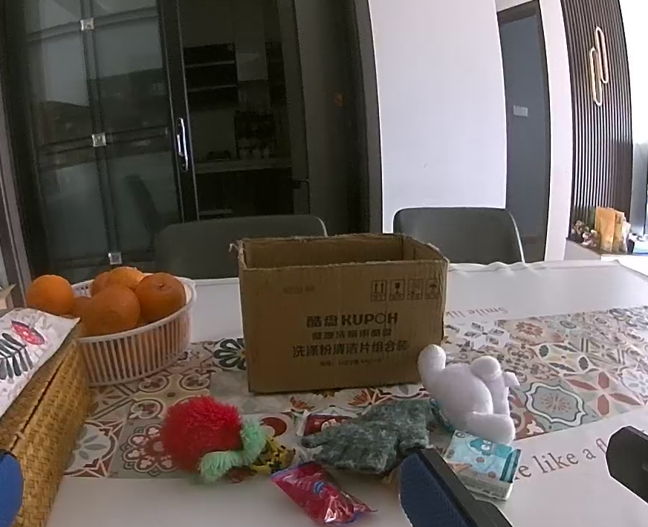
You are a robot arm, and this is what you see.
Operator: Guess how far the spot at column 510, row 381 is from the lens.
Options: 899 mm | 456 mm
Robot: 456 mm
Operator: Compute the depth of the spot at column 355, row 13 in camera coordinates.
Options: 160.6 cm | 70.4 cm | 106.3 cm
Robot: 160.6 cm
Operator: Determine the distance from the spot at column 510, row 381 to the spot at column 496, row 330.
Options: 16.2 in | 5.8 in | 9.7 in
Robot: 9.7 in
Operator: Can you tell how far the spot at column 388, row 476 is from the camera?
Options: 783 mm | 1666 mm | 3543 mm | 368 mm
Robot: 368 mm
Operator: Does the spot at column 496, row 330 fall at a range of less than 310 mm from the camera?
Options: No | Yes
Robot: No
